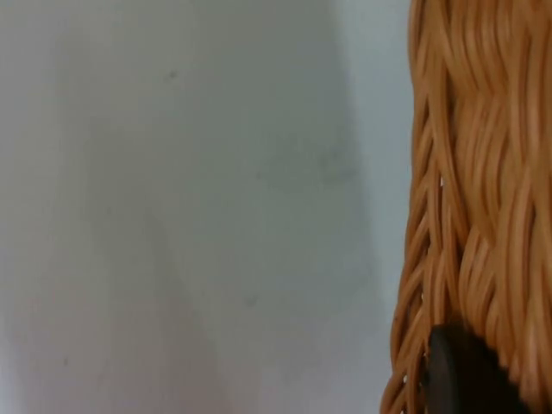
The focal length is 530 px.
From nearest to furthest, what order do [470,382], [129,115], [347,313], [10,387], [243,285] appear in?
[470,382]
[10,387]
[129,115]
[243,285]
[347,313]

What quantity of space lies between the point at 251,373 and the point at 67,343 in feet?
0.303

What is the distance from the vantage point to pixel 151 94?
23.9cm

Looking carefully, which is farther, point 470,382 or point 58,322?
point 58,322

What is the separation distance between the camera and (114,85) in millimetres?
230

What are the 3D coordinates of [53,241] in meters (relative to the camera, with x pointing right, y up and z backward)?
(-0.089, -0.010, -0.210)

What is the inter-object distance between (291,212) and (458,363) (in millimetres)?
166

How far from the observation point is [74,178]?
216 mm

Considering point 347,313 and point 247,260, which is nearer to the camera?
point 247,260

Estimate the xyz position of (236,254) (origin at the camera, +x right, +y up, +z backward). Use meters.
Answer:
(-0.021, -0.019, -0.261)

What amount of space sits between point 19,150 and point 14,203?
0.021 meters

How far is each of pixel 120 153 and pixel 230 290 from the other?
0.083m

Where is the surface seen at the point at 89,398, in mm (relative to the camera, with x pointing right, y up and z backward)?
(-76, -73, -215)

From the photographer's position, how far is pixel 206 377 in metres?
0.249

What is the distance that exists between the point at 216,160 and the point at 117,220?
5.7 cm

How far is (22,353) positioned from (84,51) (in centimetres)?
12.3

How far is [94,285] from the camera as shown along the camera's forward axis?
0.717 ft

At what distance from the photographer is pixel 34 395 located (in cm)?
20.2

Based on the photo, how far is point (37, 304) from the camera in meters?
0.205

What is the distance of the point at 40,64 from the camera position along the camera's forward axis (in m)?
0.212

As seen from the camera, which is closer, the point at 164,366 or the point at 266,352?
the point at 164,366

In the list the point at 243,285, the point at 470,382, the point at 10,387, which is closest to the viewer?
the point at 470,382

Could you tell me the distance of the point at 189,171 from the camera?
0.248 metres
